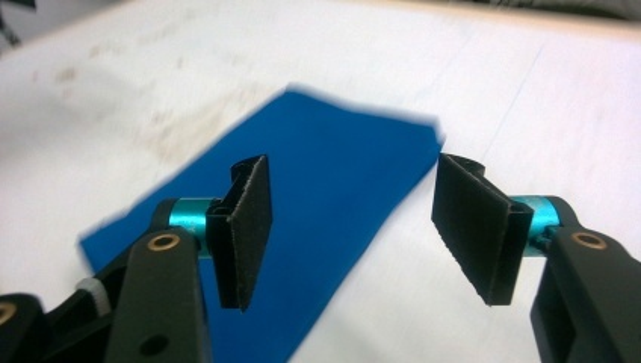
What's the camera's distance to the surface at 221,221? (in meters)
roughly 0.075 meters
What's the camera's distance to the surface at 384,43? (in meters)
roughly 0.374 meters
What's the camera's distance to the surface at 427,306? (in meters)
roughly 0.174 meters
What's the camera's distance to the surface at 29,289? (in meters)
roughly 0.213 meters
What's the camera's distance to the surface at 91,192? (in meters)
roughly 0.269 meters
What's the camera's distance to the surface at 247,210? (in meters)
roughly 0.085 meters
